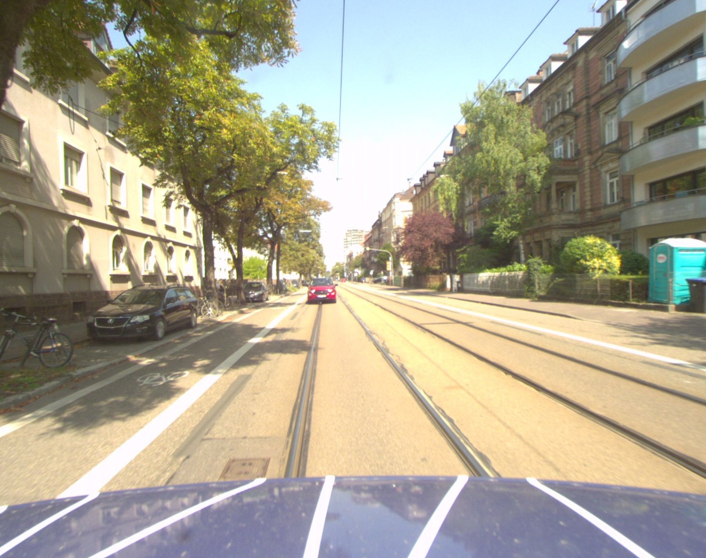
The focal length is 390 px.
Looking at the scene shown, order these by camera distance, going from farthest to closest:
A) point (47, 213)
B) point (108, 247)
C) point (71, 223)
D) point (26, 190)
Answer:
point (108, 247)
point (71, 223)
point (47, 213)
point (26, 190)

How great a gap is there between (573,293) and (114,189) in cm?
2105

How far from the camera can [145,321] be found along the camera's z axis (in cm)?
975

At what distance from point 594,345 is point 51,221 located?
1644cm

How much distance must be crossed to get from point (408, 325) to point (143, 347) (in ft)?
25.5

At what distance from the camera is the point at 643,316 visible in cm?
1315

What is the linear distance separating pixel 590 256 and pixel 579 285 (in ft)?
5.00

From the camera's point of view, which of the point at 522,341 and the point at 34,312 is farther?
the point at 34,312

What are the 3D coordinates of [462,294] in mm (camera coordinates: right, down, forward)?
(7630, 1124, 28413)

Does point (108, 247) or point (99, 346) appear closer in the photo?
point (99, 346)

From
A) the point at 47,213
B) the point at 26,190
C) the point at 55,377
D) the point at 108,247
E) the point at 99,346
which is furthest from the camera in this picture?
the point at 108,247

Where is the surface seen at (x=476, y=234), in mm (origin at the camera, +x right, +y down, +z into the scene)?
(11741, -4291, 38784)

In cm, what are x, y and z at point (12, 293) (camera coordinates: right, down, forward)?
(-1022, 43, 1113)

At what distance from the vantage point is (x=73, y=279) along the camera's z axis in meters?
13.9

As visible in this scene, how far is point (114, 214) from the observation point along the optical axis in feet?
55.4

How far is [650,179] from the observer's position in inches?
822

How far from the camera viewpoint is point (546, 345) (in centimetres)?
908

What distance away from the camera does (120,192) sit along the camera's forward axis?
17.7 metres

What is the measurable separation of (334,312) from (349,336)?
716cm

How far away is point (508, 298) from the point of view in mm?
22832

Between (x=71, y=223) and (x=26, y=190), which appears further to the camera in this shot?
(x=71, y=223)

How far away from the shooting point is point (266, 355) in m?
8.45

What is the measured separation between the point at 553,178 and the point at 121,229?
24.8m
